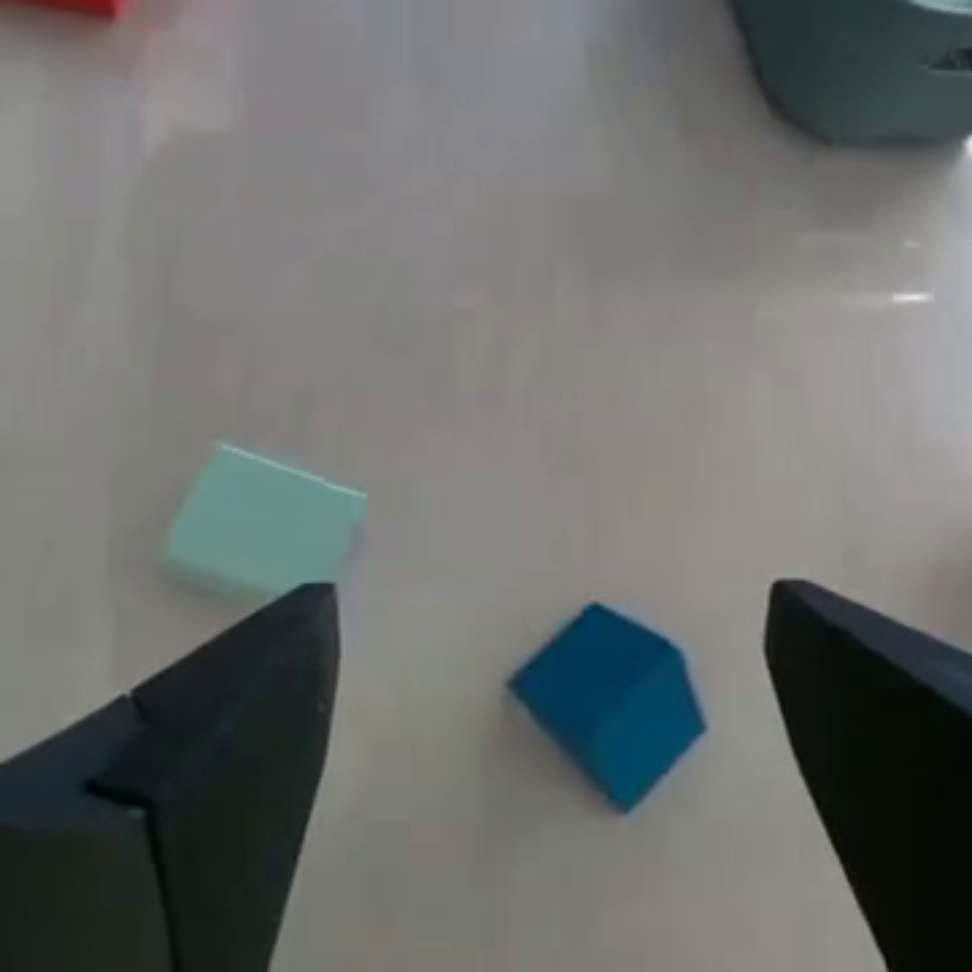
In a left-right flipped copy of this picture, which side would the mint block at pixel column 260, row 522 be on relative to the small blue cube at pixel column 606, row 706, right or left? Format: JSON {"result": "right"}
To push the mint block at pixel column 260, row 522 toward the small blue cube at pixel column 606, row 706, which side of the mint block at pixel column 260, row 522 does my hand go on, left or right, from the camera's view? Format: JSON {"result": "left"}
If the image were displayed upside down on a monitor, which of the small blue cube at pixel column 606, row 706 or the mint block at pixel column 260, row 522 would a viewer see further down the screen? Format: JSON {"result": "the mint block"}
